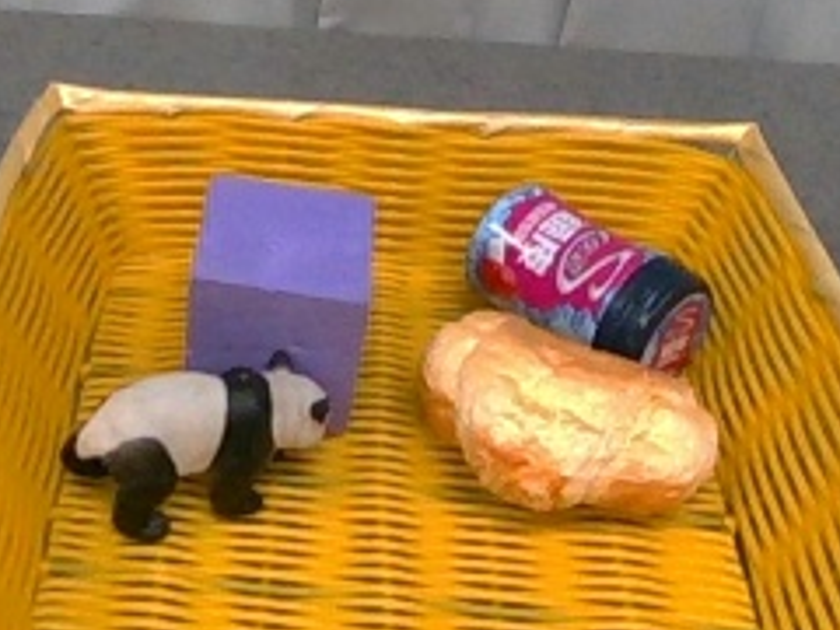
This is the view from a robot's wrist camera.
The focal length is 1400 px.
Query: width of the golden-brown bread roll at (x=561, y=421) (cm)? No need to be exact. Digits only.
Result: 5
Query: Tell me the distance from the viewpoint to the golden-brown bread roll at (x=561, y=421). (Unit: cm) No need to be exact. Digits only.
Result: 42
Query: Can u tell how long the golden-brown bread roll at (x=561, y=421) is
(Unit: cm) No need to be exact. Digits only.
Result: 9
